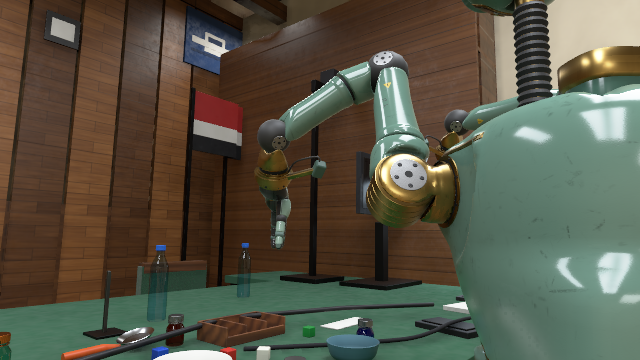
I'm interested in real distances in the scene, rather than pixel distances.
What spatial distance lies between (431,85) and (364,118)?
56.5 centimetres

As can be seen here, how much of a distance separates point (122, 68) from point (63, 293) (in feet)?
6.60

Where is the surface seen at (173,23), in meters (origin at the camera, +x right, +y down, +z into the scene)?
(-1.505, -1.607, 4.257)

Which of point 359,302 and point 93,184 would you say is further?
point 93,184

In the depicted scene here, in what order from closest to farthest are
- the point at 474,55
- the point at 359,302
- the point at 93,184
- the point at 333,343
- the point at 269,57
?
the point at 333,343 → the point at 359,302 → the point at 474,55 → the point at 93,184 → the point at 269,57

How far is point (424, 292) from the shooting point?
7.244ft

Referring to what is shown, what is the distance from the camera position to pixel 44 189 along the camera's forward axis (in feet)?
10.66

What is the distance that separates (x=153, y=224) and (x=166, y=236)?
181 mm

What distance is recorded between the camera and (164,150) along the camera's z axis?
4075mm

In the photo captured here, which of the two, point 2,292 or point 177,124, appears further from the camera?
point 177,124

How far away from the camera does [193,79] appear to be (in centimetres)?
439.7

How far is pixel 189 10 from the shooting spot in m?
4.38

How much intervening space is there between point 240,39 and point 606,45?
3681 mm

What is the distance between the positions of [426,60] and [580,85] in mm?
2641

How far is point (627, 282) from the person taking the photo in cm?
30.4

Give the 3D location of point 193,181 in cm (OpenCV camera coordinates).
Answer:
(-131.4, 1.6, 430.6)

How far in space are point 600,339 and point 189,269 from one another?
2673 mm

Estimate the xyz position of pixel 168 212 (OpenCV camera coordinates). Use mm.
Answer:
(-1484, 318, 4061)

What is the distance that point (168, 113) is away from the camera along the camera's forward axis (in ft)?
13.58

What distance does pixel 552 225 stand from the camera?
1.164 feet

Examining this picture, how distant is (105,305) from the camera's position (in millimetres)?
1188

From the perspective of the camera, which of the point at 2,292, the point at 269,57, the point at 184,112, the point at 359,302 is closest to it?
the point at 359,302

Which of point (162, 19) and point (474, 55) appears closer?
point (474, 55)
